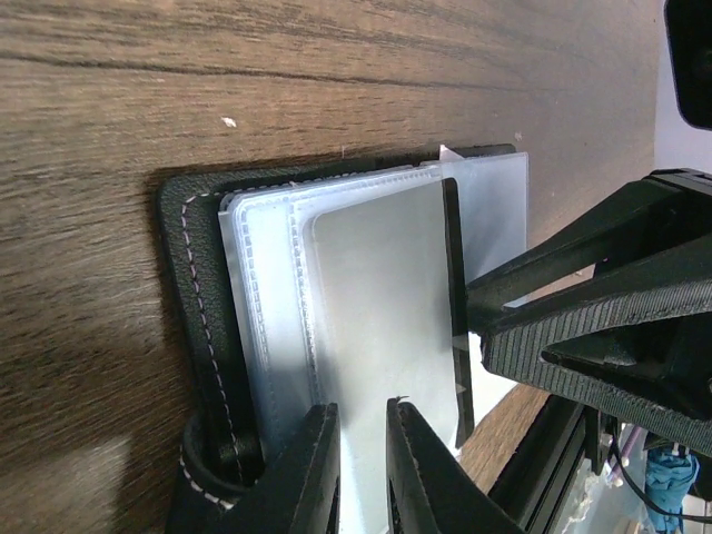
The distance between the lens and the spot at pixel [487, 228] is 0.151 m.
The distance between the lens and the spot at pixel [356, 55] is 0.109 m.
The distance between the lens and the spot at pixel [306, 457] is 0.068 m.
